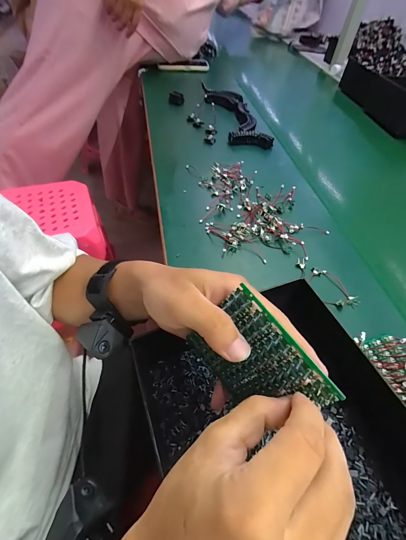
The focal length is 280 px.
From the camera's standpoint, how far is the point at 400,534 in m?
0.20

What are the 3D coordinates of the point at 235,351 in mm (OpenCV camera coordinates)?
(20, 50, 174)

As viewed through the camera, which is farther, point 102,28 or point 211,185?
point 102,28

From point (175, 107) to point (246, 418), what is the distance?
0.81m

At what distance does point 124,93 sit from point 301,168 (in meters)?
0.79

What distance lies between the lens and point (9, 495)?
29.2 centimetres

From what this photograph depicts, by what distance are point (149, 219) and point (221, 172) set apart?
0.95 metres

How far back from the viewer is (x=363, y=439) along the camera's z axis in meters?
0.24

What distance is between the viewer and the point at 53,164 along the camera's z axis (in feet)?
3.03

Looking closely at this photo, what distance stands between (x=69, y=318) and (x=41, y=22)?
88.9cm

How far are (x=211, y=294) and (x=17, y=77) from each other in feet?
3.41

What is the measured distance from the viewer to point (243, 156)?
24.95 inches

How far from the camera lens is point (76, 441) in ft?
1.21

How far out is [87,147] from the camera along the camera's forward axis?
174.9 cm

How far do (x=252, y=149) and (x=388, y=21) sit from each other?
1.13m

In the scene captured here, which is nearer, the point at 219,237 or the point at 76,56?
the point at 219,237

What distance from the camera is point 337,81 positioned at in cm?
104.8

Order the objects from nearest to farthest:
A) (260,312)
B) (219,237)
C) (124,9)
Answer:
(260,312)
(219,237)
(124,9)

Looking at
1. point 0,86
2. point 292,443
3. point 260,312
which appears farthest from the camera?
point 0,86

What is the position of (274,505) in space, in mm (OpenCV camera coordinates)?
(27, 89, 107)

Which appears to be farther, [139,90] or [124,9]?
[139,90]

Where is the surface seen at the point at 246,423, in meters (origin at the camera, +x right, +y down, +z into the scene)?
(0.024, 0.086, 0.158)

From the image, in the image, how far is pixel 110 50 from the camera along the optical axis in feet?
2.50
